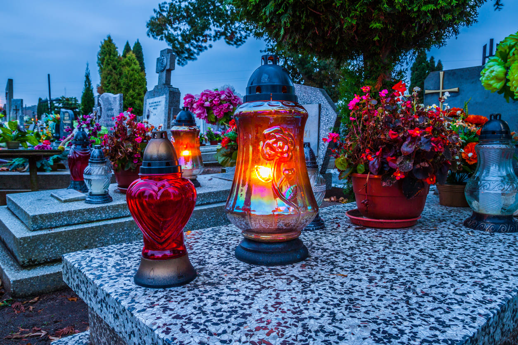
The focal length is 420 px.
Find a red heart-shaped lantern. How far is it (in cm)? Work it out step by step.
Location: (161, 214)
Opposite edges: (158, 132), (165, 286)
Span in pixels = √((165 − 158)² + (286 − 132)²) = 154 px
True span ≈ 21.4 cm
Distance = focal length × true span ÷ span in pixels = 420 × 21.4 ÷ 154 = 58.4 cm
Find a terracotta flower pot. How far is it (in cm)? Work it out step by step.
Location: (386, 198)
Opposite edges: (353, 189), (424, 208)
Span in pixels = √((424 − 353)² + (208 − 189)²) = 73 px
True span ≈ 15.3 cm
Distance = focal length × true span ÷ span in pixels = 420 × 15.3 ÷ 73 = 88.0 cm
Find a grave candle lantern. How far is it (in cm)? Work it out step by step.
Location: (271, 171)
Opposite edges: (269, 56), (271, 264)
Span in pixels = √((271 − 269)² + (264 − 56)²) = 208 px
True span ≈ 32.7 cm
Distance = focal length × true span ÷ span in pixels = 420 × 32.7 ÷ 208 = 66.0 cm
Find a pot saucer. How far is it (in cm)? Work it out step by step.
Location: (379, 222)
Opposite edges: (347, 216), (414, 224)
Span in pixels = √((414 − 347)² + (224 − 216)²) = 67 px
True span ≈ 14.4 cm
Distance = focal length × true span ÷ span in pixels = 420 × 14.4 ÷ 67 = 90.3 cm
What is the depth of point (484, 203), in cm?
85.9
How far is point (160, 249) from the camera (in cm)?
58.5
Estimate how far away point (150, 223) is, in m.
0.573
